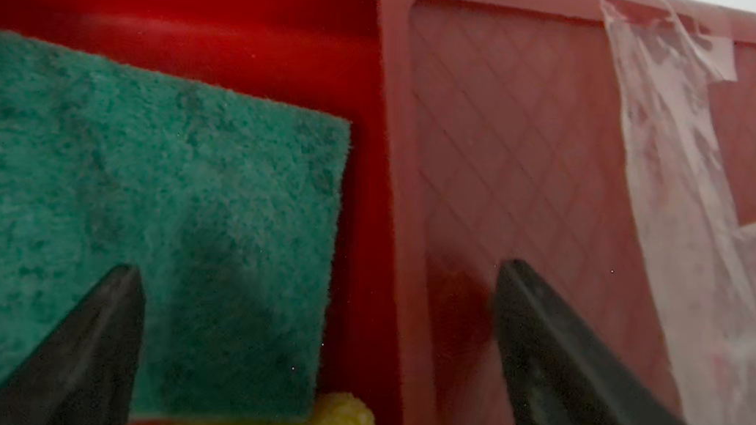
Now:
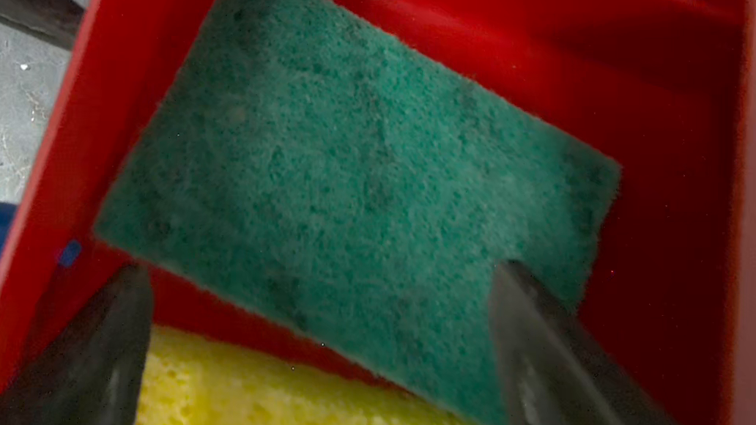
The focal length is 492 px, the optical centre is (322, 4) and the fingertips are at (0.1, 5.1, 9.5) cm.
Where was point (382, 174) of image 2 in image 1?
[106, 206]
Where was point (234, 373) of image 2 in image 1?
out of view
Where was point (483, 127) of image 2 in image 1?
[212, 124]
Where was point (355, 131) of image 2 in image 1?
[66, 169]
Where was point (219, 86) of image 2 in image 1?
out of view
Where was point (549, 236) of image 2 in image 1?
[295, 208]
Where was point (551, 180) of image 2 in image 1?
[289, 154]
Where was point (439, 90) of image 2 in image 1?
[160, 99]
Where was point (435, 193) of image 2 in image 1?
[171, 206]
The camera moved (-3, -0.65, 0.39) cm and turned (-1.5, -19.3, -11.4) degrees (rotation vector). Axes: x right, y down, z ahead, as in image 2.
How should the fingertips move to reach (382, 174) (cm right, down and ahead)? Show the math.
Match in image 1: (106, 206)
Lens distortion: small
With the camera's turn undone = (106, 206) rotated by (1.5, 19.3, 11.4) degrees = (254, 147)
Shift in x = 254 - 382 = -128 px
Pixels from centre = 254 - 322 = -68 px
Depth = (focal length · move right - pixels from centre · move ahead) / shift = (492 · (-3) - (-68) · 0.39) / (-128) = (-1476 - (-26.52)) / (-128) = -1449.48 / (-128) = 11.3 cm
Right of the camera ≈ 1.4 cm
Down from the camera ≈ 3.6 cm
From the fingertips = (right, down, depth) - fingertips = (1.4, 3.6, 11.3) - (0.1, 5.1, 9.5) = (1.3, -1.5, 1.8) cm
Is that point where the fingertips would close? no
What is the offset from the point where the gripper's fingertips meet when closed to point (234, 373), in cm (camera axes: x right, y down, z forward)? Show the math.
Match in image 1: out of view, so can't triangulate
Estimated depth ≈ 10.5 cm
Right of the camera ≈ -1.9 cm
Down from the camera ≈ 7.4 cm
From the fingertips = (right, down, depth) - fingertips = (-1.9, 7.4, 10.5) - (0.1, 5.1, 9.5) = (-2.0, 2.3, 1.0) cm
Is that point where the fingertips would close? no
